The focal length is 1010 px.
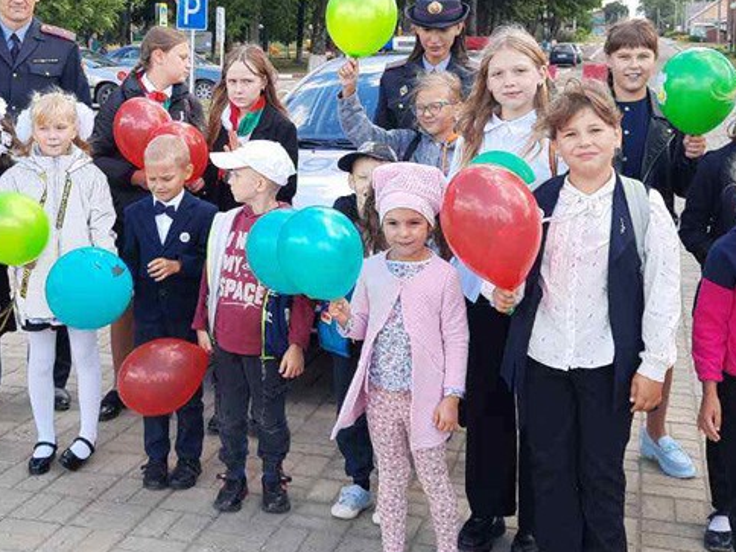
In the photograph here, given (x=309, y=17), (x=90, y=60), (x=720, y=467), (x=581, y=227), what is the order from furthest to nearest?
1. (x=309, y=17)
2. (x=90, y=60)
3. (x=720, y=467)
4. (x=581, y=227)

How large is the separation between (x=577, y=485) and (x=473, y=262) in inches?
35.2

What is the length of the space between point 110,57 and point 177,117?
72.0 feet

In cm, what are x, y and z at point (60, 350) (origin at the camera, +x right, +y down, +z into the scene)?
(-175, 42, 584)

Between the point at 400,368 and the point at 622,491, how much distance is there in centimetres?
89

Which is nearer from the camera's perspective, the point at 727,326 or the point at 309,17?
the point at 727,326

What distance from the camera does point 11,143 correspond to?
4.93 meters

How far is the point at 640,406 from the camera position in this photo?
3339mm

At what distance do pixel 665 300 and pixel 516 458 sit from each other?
1038mm

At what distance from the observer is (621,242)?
3.31 metres

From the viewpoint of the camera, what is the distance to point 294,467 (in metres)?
4.97

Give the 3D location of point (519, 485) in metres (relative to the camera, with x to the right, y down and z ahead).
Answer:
(0.59, 0.81, 3.94)

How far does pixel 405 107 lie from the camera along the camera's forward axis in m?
4.73

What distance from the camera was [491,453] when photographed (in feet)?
13.1

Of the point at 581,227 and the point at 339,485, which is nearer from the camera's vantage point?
the point at 581,227

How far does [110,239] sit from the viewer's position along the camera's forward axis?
4834mm

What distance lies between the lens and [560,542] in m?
3.52

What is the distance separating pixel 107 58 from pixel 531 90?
2379 cm

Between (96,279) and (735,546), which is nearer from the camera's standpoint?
(735,546)

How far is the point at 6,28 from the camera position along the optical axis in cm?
543

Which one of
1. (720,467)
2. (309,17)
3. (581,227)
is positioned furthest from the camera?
(309,17)

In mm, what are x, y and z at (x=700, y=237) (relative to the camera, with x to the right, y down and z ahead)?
(1359, -156, 4116)

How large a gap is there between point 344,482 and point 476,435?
1.04 metres
